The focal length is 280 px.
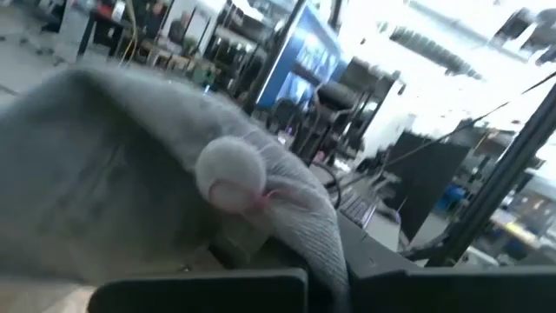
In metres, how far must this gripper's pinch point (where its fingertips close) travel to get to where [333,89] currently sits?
0.479

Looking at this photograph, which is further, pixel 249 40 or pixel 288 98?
pixel 249 40

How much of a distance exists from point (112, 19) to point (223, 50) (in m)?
1.719

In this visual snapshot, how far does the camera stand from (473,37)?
3839 mm

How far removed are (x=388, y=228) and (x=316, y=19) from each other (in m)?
0.871

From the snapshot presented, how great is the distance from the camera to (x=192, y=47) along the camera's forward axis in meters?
4.832

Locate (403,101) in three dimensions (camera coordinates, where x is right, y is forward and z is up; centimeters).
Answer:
(198.9, 452.2, 93.7)

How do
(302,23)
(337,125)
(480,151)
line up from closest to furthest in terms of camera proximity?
(337,125)
(302,23)
(480,151)

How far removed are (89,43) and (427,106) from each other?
5110 mm

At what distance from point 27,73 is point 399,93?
4.961m

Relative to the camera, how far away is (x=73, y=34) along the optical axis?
4.167m

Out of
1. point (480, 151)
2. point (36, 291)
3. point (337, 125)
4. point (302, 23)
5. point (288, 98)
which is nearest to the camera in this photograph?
point (36, 291)

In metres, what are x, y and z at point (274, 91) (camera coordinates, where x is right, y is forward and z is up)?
(-0.024, 1.073, 0.257)

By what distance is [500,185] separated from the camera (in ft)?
1.790

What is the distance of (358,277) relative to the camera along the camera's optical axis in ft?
0.184

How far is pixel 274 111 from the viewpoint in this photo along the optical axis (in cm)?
114.6

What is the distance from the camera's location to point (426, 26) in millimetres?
4069

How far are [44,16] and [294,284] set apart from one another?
19.439 feet

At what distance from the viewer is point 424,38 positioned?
411.5 centimetres

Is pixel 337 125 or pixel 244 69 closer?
pixel 337 125

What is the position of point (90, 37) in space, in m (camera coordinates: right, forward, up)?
(-2.571, 3.774, 1.648)

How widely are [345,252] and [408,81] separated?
4976 millimetres

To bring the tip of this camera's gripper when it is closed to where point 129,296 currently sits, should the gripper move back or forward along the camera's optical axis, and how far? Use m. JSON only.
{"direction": "back", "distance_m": 0.074}

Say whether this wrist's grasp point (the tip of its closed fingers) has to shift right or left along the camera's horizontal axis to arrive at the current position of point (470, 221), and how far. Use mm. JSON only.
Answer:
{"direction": "right", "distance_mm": 376}

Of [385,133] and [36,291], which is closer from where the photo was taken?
[36,291]

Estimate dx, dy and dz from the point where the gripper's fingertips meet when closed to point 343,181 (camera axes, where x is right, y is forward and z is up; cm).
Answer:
(28.3, 119.4, -8.2)

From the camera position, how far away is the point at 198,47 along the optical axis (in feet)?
15.884
